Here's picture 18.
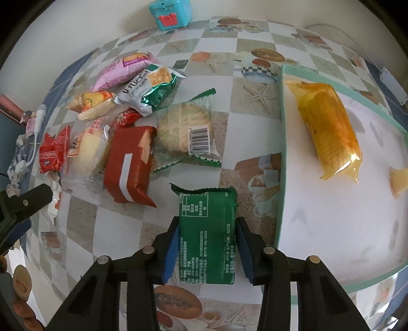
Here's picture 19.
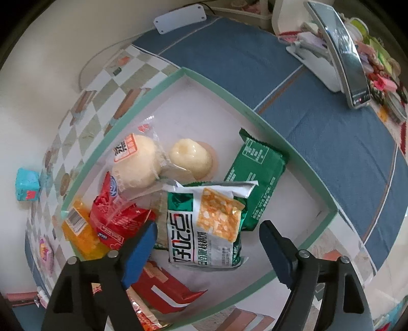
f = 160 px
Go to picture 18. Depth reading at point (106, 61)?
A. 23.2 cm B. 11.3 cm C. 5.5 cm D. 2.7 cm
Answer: A
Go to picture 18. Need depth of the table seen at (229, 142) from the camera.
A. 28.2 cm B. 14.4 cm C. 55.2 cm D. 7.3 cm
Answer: B
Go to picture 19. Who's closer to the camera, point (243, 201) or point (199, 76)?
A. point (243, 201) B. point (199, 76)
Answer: A
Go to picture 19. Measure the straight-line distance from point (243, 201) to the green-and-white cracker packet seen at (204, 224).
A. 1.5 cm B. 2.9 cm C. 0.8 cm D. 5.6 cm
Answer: B
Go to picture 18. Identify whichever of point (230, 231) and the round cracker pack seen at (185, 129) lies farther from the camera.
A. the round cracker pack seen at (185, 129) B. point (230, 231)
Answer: A
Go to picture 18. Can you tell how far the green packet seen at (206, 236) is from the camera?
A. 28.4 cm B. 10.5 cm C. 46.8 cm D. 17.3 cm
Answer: B
